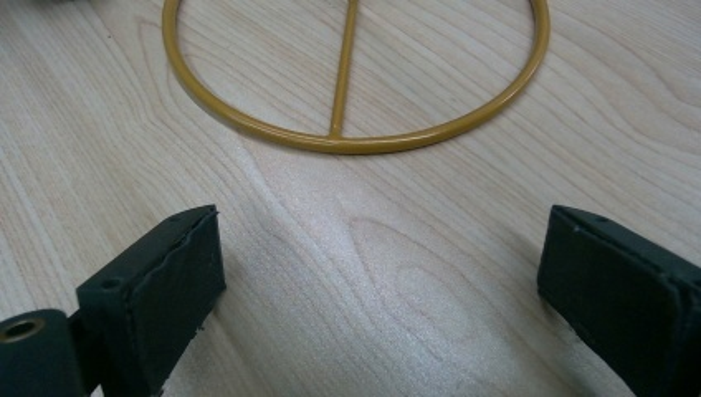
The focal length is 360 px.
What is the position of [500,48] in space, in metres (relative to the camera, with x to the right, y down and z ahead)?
(0.059, -0.059, 0.140)

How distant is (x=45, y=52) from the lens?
0.14 m

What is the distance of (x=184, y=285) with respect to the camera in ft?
0.23

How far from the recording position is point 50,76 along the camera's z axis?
133 millimetres

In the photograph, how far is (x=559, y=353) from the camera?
0.09 meters

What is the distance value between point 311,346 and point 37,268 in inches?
3.16

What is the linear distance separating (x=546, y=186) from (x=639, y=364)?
60 mm

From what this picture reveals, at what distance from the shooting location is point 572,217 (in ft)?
0.25

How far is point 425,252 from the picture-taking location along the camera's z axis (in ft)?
0.33

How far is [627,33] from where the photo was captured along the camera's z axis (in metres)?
0.14

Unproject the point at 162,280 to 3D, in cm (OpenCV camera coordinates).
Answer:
(-3.3, 1.4, 6.4)

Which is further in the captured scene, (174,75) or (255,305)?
(174,75)

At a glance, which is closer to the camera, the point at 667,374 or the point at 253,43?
the point at 667,374

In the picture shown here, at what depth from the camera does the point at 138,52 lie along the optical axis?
13.9 centimetres

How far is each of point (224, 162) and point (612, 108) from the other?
0.443 ft

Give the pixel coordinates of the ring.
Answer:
(356, 143)

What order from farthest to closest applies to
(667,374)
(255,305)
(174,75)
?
(174,75) → (255,305) → (667,374)

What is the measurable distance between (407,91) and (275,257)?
0.07 metres
